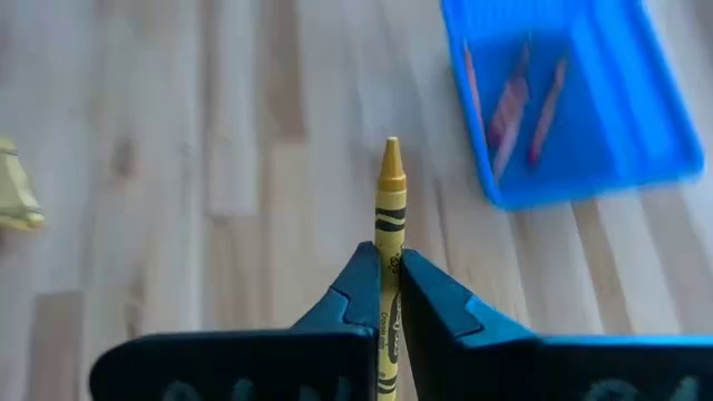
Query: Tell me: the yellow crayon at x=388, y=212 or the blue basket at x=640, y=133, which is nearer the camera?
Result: yellow crayon
